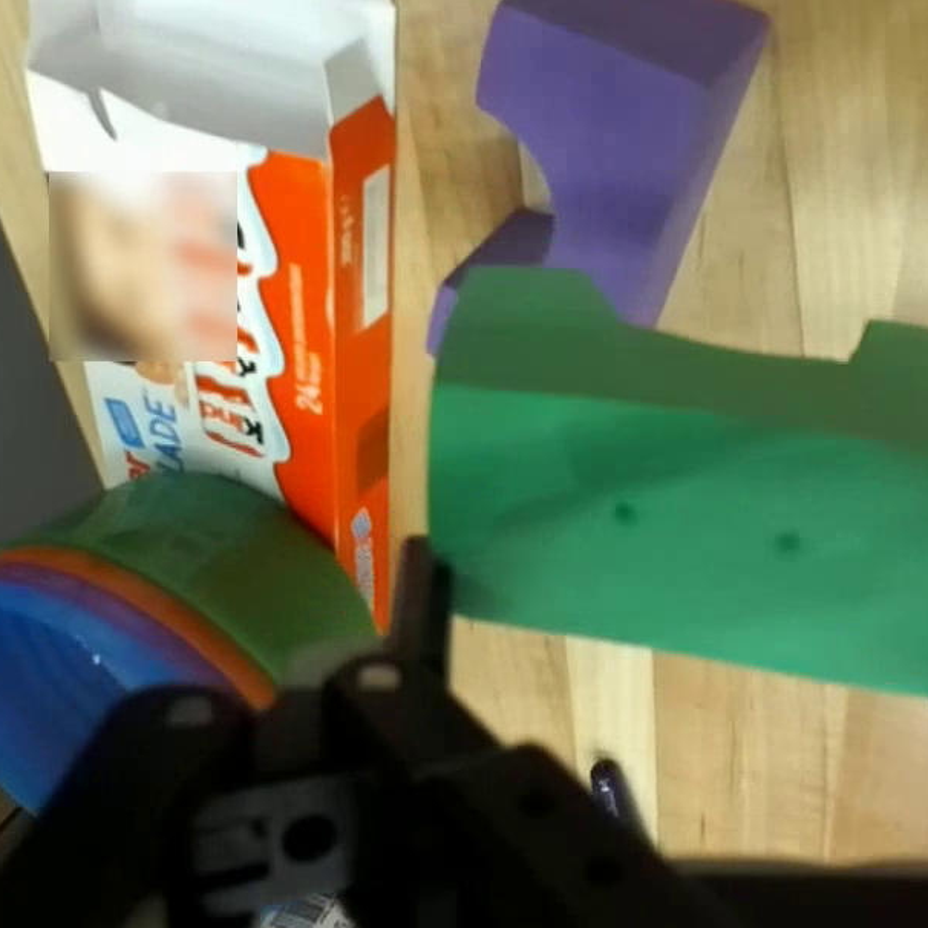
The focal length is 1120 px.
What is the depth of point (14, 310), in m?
2.033
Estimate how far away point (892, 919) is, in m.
0.089
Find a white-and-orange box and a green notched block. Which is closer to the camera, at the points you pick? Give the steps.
White-and-orange box: at (218, 34), depth: about 25.1 cm
Green notched block: at (728, 504), depth: about 13.5 cm
Depths: 13.5 < 25.1
Closer to the camera: green notched block
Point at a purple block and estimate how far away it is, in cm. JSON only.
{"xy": [619, 65], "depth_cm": 17.4}
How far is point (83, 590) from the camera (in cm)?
25.4
